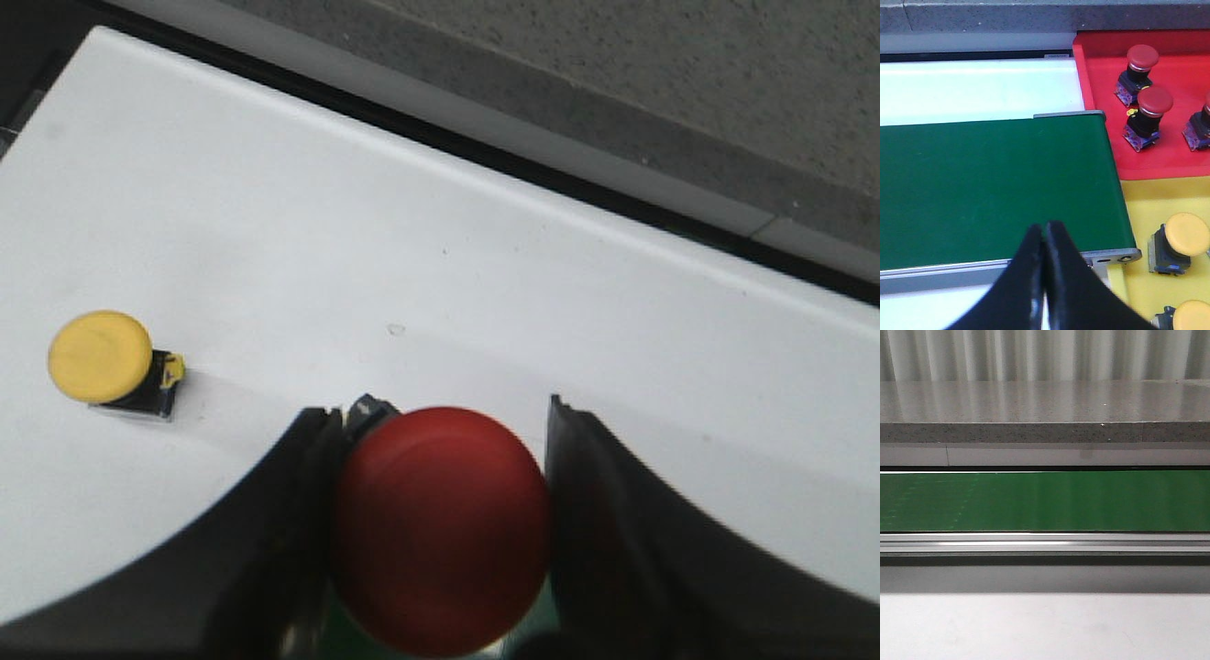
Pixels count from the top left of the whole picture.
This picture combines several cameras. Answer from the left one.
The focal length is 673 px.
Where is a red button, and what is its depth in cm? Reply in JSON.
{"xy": [440, 543], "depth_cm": 10.3}
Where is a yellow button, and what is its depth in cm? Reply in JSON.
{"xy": [106, 362], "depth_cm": 26.9}
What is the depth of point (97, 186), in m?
0.369
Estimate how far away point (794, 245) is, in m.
0.399
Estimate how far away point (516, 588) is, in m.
0.104
